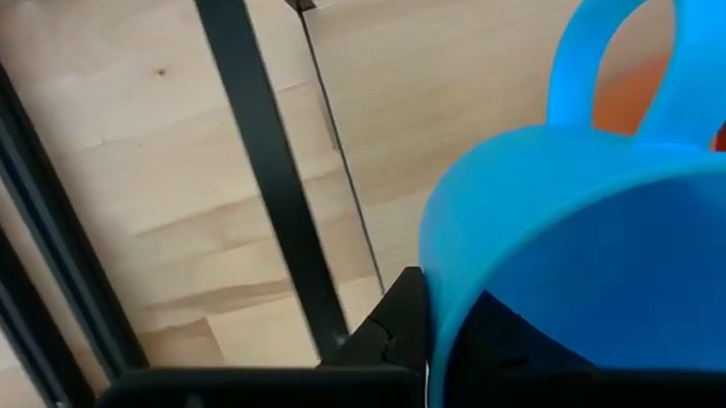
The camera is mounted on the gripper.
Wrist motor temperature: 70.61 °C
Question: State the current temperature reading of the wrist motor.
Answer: The wrist motor temperature reads 70.61 °C.

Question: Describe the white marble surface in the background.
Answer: The surface in the background is not white marble but light-coloured wood with visible grain.

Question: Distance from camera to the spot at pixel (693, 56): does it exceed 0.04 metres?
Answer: yes

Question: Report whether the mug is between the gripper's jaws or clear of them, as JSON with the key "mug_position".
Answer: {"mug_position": "between the jaws"}

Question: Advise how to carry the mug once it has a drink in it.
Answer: Keep it upright and move slowly.

